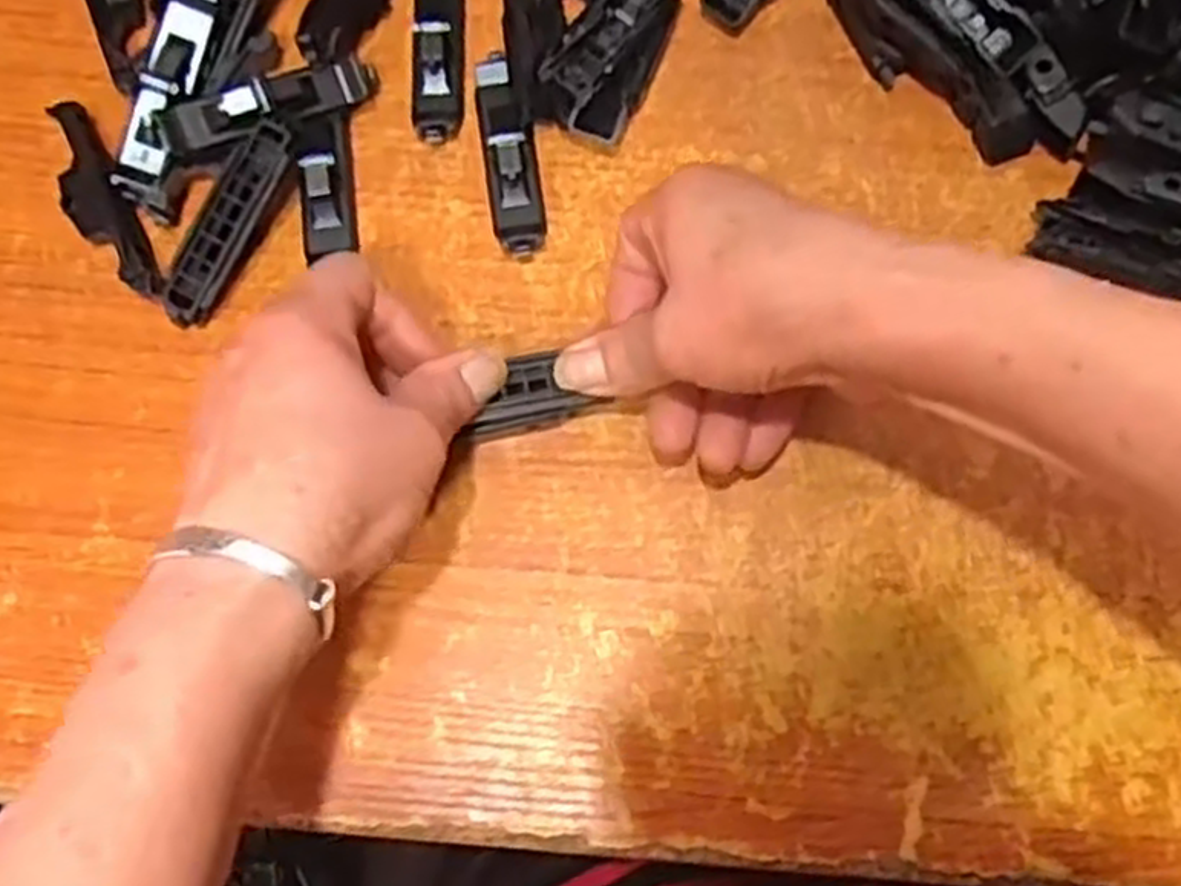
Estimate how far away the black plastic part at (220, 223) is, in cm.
39.4
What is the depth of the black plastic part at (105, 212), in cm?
40.3
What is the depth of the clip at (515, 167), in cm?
40.9
